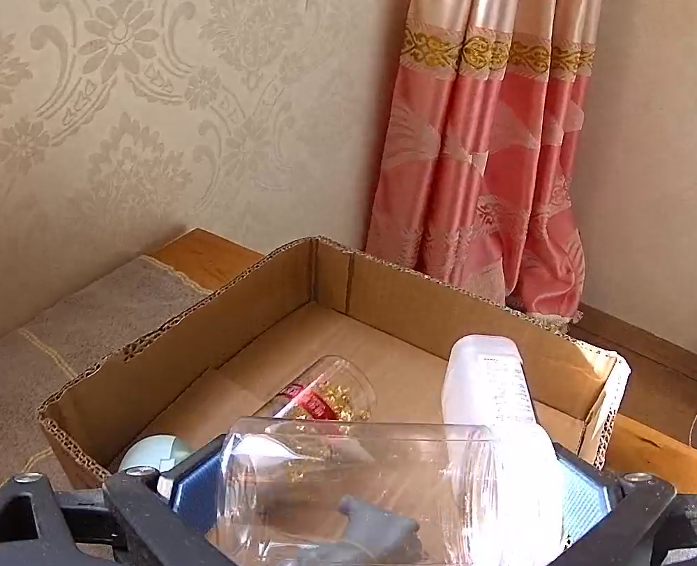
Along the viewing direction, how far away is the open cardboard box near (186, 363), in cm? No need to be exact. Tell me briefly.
The range from the camera to the open cardboard box near (186, 363) is 33cm.

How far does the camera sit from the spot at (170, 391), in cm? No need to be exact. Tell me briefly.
Measured from the camera, the spot at (170, 391) is 32cm away.

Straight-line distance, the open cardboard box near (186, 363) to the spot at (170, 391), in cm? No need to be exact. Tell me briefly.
The distance separating the open cardboard box near (186, 363) and the spot at (170, 391) is roughly 2cm.

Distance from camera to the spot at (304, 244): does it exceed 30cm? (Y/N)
Y.

